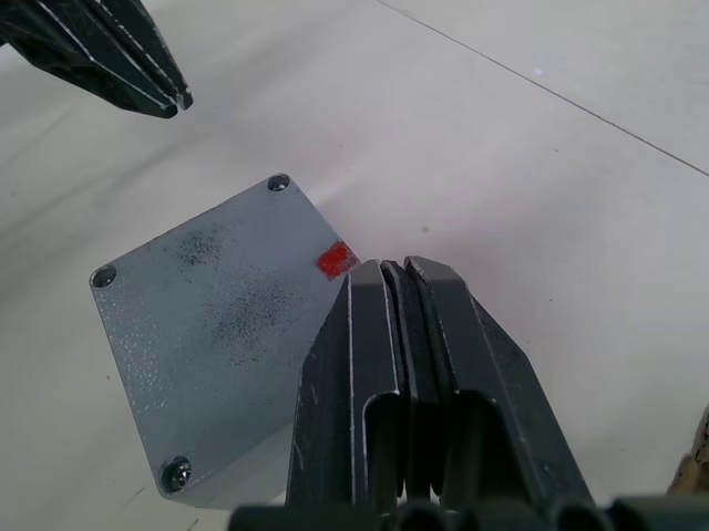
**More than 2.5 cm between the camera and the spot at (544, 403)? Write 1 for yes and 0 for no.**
1

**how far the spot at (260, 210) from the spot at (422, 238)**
7.7 cm.

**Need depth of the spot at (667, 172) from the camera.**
19.0 cm.

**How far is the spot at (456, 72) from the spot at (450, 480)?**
23.7 cm.

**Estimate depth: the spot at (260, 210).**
13.4 cm.

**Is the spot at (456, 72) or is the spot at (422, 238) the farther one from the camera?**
The spot at (456, 72).

